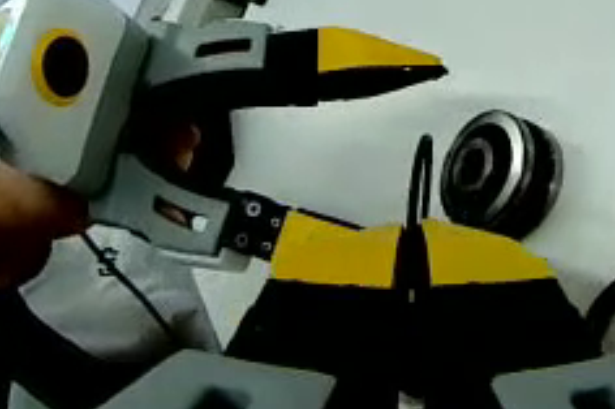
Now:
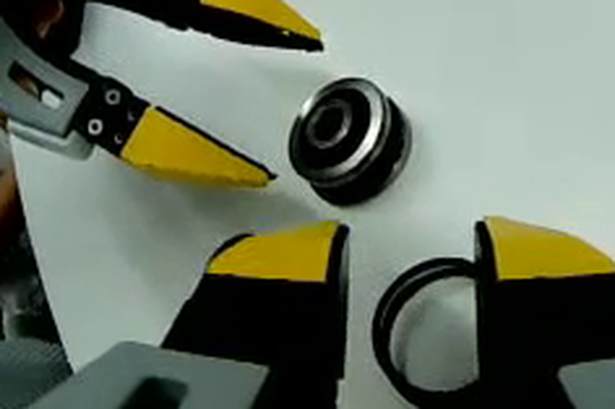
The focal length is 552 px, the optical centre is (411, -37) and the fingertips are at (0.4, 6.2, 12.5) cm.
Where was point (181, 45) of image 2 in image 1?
[321, 124]
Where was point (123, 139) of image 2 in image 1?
[271, 245]
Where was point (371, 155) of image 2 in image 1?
[521, 183]
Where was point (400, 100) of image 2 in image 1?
[535, 119]
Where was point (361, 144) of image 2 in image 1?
[509, 176]
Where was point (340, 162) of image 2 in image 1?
[492, 200]
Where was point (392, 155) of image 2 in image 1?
[544, 176]
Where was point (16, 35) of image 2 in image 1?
[153, 171]
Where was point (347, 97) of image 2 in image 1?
[484, 134]
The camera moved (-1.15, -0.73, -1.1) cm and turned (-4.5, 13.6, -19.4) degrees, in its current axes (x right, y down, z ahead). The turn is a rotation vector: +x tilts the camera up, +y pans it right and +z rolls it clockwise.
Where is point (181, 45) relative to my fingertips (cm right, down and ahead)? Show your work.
In image 1: (321, 124)
Lens distortion: too large to triangulate
Estimated depth ≈ 32.0 cm
Right of the camera ≈ -14.3 cm
Down from the camera ≈ 5.1 cm
From the fingertips = (right, down, depth) − fingertips = (-14.3, 5.1, 32.0) − (0.4, 6.2, 12.5) = (-14.7, -1.1, 19.5) cm
If I closed now, would that point be between the fingertips? no
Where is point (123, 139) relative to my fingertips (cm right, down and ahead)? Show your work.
In image 1: (271, 245)
Lens distortion: too large to triangulate
Estimated depth ≈ 15.7 cm
Right of the camera ≈ -9.4 cm
Down from the camera ≈ 5.8 cm
From the fingertips = (right, down, depth) − fingertips = (-9.4, 5.8, 15.7) − (0.4, 6.2, 12.5) = (-9.8, -0.4, 3.2) cm
If I closed now, would that point be between the fingertips? no
